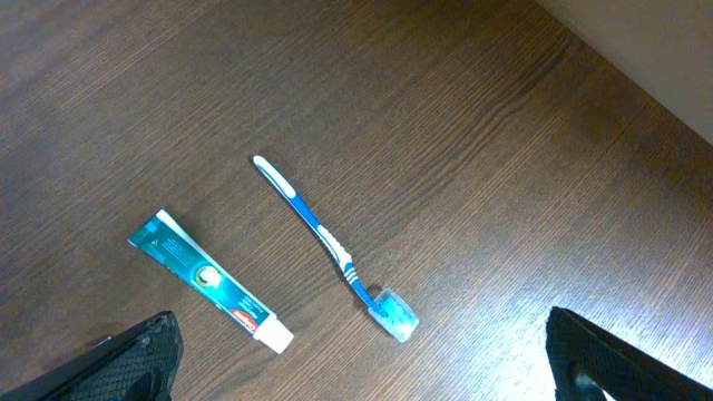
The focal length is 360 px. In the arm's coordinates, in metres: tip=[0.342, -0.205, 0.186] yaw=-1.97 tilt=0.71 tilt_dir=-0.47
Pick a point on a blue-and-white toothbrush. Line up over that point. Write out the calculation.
Blue-and-white toothbrush: pixel (392, 312)
Where the gripper would land: (339, 312)
Offset right in the picture ~ 0.040 m
Offset up in the picture ~ 0.001 m
Picture right, in the arm's axes = (cos(yaw), sin(yaw)) = (cos(-1.97), sin(-1.97)) = (-0.389, -0.921)
Picture up, in the arm's axes = (-sin(yaw), cos(yaw)) = (0.921, -0.389)
Move = offset right * picture right + offset up * picture up = 0.040 * (-0.389, -0.921) + 0.001 * (0.921, -0.389) = (-0.015, -0.037) m
Goal = tip + move = (0.342, -0.205) + (-0.015, -0.037) = (0.327, -0.242) m
Distance to move = sqrt((-0.015)**2 + (-0.037)**2) = 0.040 m
Lined up to begin with (within 0.02 m)? 0.040 >= 0.02, so no
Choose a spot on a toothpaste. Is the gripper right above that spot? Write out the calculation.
Toothpaste: pixel (162, 238)
Where the gripper would land: (339, 312)
Offset right in the picture ~ -0.138 m
Offset up in the picture ~ 0.052 m
Picture right, in the arm's axes = (cos(yaw), sin(yaw)) = (cos(-1.97), sin(-1.97)) = (-0.389, -0.921)
Picture up, in the arm's axes = (-sin(yaw), cos(yaw)) = (0.921, -0.389)
Move = offset right * picture right + offset up * picture up = -0.138 * (-0.389, -0.921) + 0.052 * (0.921, -0.389) = (0.102, 0.107) m
Goal = tip + move = (0.342, -0.205) + (0.102, 0.107) = (0.444, -0.098) m
Distance to move = sqrt(0.102**2 + 0.107**2) = 0.148 m
Lined up (within 0.02 m)? 0.148 >= 0.02, so no
